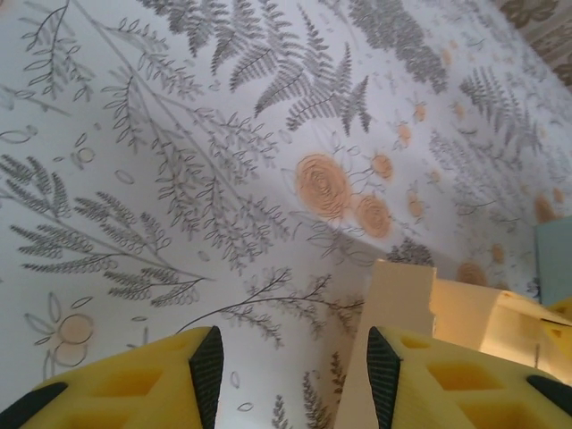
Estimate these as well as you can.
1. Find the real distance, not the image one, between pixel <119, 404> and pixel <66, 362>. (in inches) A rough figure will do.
about 3 in
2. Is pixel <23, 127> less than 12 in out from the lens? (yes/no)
yes
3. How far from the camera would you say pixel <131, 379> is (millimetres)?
about 71 mm
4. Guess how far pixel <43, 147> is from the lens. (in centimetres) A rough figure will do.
about 13 cm
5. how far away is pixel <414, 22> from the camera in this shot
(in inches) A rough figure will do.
about 12 in
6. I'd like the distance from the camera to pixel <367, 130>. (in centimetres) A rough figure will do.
about 24 cm
